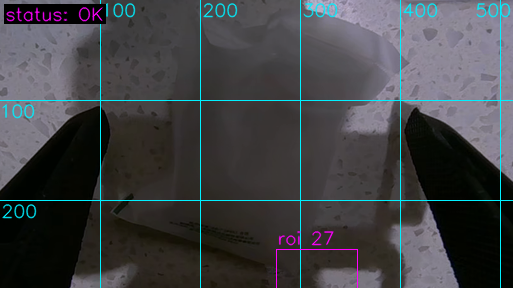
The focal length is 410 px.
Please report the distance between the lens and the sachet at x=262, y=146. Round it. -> 12 centimetres
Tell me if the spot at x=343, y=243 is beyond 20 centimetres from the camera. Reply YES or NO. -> NO
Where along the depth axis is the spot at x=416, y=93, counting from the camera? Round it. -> 14 centimetres
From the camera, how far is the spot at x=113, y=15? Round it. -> 13 centimetres
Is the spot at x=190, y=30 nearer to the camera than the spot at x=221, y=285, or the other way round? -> The spot at x=190, y=30
